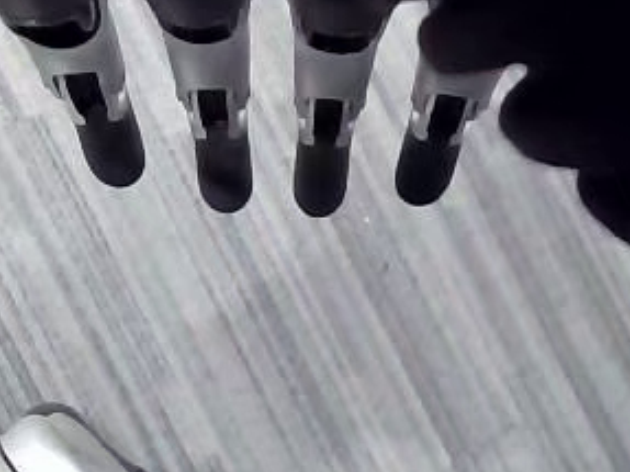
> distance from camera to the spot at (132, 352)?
I'd say 59.3 cm.
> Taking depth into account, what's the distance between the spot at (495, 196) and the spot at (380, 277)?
Estimated: 17.2 cm.
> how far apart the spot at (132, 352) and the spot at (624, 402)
~54.6 cm
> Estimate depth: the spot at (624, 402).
Somewhere near 73.9 cm.
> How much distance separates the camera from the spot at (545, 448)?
I'd estimate 69.7 cm.
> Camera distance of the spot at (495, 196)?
74.3 cm.
